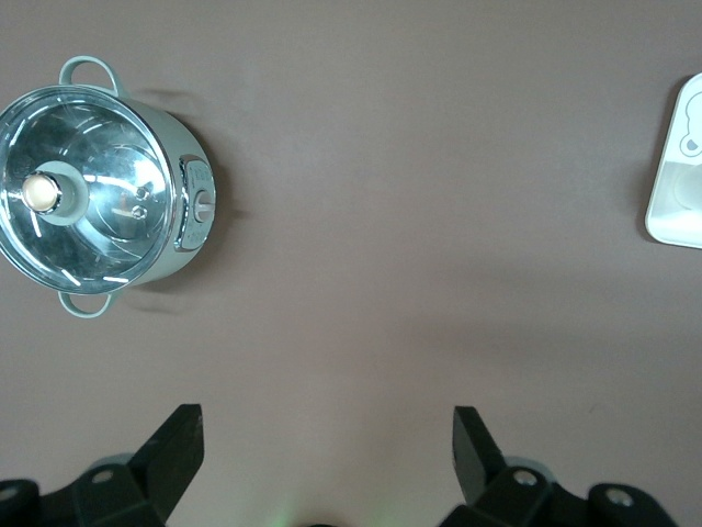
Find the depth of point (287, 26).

It's 22.5 in away.

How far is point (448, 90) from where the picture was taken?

Looks like 22.4 in.

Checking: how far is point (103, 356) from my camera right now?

That's 26.3 in.

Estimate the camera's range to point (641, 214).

22.7 in from the camera.

